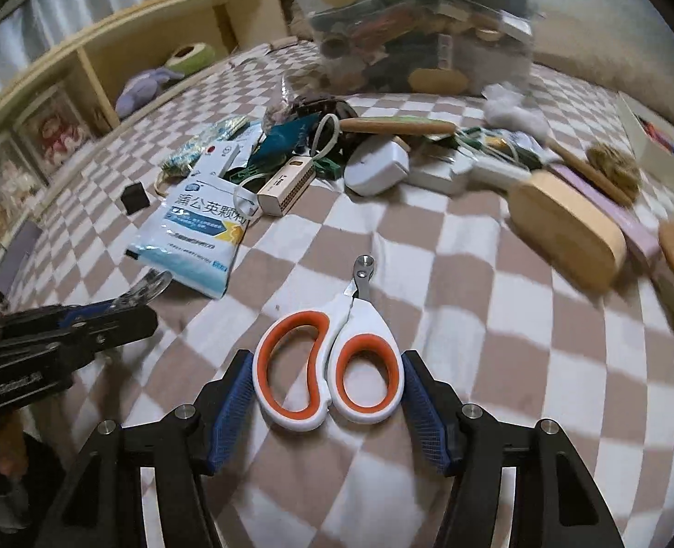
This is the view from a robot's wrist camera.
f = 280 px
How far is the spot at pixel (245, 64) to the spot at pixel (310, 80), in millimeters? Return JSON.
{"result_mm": 335}

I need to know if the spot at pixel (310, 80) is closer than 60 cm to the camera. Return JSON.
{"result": true}

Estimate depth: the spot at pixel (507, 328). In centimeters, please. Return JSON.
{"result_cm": 12.2}

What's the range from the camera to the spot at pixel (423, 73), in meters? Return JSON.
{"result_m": 0.332}

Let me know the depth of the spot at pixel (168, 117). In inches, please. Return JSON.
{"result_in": 17.1}

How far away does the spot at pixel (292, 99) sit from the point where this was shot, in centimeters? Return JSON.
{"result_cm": 24.1}

